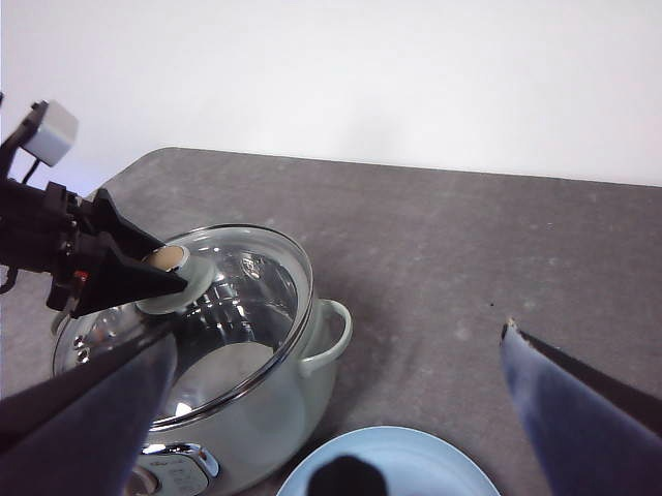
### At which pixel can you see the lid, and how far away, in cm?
(248, 278), 50.4 cm

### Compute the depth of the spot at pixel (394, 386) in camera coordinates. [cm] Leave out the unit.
48.9

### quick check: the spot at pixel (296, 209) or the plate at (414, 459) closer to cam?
plate at (414, 459)

